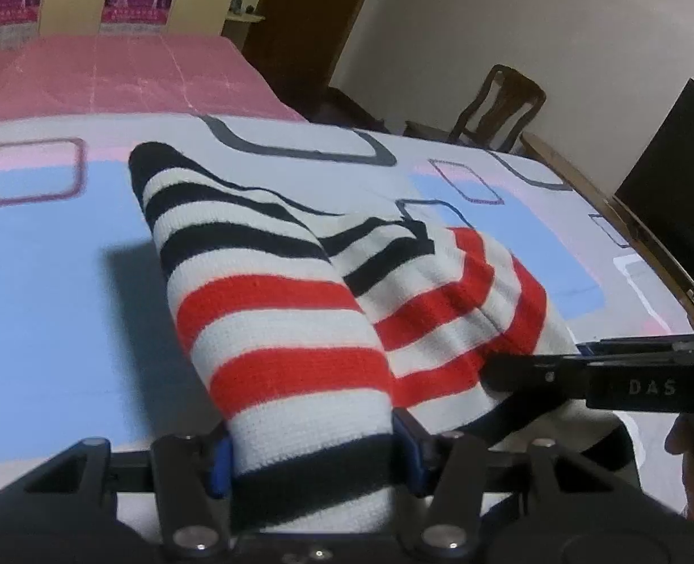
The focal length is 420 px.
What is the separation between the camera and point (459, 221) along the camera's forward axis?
52.1cm

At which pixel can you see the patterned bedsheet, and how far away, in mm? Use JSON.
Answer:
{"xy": [20, 294], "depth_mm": 210}

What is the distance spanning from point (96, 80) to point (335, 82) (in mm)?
2821

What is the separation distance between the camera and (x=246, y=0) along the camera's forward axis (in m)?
2.480

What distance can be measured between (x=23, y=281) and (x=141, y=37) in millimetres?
1842

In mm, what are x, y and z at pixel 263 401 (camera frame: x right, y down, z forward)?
(-25, 36, 123)

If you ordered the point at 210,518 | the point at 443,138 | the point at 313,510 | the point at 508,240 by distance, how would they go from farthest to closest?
1. the point at 443,138
2. the point at 508,240
3. the point at 313,510
4. the point at 210,518

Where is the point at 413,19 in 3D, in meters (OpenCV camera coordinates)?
(0.520, -2.008, 2.737)

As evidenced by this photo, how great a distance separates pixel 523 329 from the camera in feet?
0.701

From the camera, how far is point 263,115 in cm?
118.9

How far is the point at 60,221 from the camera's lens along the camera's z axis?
0.878 feet

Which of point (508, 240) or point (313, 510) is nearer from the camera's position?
point (313, 510)

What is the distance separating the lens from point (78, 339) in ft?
0.686

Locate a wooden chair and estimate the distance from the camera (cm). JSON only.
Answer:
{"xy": [496, 107], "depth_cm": 230.0}

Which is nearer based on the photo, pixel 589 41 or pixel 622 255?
pixel 622 255

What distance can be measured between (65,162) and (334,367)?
345 millimetres

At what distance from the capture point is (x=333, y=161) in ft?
1.667

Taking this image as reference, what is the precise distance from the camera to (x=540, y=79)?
205.5 centimetres

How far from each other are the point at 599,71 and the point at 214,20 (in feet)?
7.292
